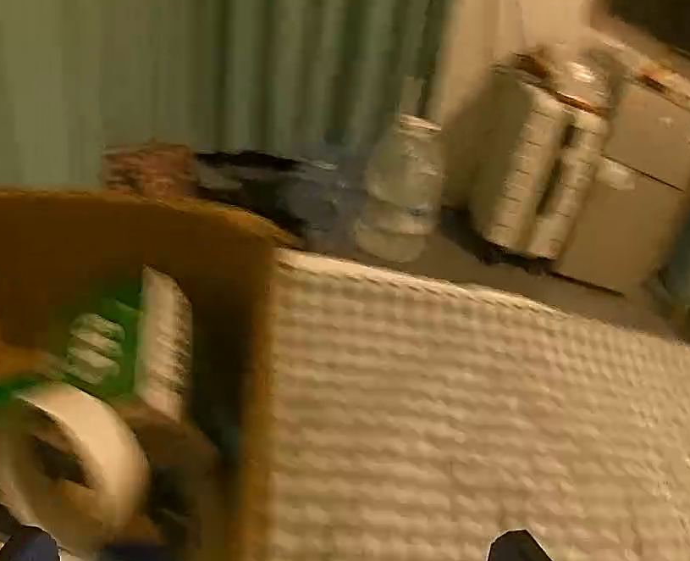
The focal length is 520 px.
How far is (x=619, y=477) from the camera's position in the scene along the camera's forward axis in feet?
1.24

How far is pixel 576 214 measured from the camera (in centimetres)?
169.1

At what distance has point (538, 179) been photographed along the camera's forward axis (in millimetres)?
1616

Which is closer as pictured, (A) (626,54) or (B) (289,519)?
(B) (289,519)

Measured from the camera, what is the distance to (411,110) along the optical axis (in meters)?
1.93

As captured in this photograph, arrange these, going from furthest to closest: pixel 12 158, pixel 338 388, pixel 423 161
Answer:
1. pixel 423 161
2. pixel 12 158
3. pixel 338 388

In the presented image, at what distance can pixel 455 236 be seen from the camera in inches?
74.56

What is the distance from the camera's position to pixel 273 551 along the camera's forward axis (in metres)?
0.28

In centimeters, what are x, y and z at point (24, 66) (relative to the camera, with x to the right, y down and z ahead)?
(-52.9, -40.2, 73.1)

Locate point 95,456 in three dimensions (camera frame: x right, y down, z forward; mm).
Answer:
(-119, 81, 218)

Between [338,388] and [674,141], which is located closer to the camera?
[338,388]

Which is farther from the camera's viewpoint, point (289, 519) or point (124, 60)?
point (124, 60)

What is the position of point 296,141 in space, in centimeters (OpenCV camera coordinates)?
(-18.0, -55.8, 204.2)

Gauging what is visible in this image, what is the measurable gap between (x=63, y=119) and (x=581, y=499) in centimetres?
107.6

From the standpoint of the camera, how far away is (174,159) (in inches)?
61.29

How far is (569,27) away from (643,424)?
174.2cm

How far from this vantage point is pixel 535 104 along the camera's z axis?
4.916 ft

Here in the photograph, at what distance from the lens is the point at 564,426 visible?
1.346 ft

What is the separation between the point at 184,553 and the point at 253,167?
189.0 centimetres

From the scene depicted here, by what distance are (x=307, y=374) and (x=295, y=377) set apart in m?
0.01

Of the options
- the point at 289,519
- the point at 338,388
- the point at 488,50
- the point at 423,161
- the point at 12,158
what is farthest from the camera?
the point at 488,50

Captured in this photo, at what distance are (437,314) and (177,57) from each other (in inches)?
63.67

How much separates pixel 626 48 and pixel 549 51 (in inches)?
15.46
